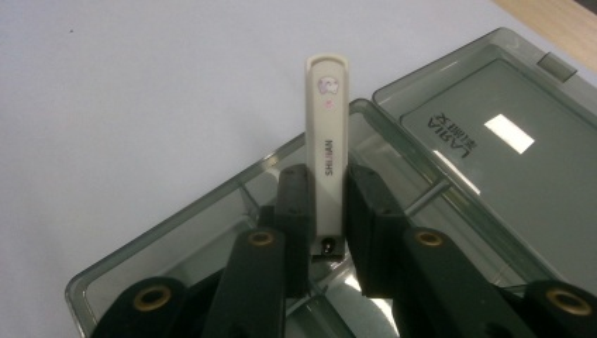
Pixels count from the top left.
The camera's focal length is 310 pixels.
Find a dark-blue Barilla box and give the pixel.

I can't see the dark-blue Barilla box here.

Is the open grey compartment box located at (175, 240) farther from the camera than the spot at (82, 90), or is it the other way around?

It's the spot at (82, 90).

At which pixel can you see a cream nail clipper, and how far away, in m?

(327, 134), 0.084 m

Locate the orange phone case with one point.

There isn't an orange phone case in this view.

